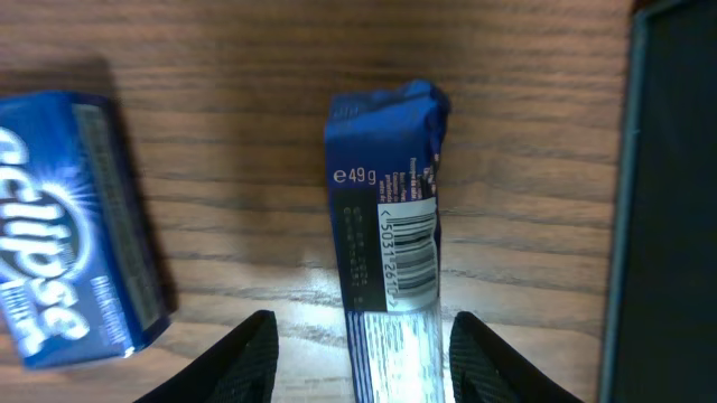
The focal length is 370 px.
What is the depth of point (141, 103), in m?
0.11
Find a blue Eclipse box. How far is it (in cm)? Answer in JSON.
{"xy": [67, 274], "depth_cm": 10.1}
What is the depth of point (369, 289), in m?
0.10
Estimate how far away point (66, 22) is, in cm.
10.9
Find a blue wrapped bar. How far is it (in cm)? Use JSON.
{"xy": [385, 224], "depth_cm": 9.4}
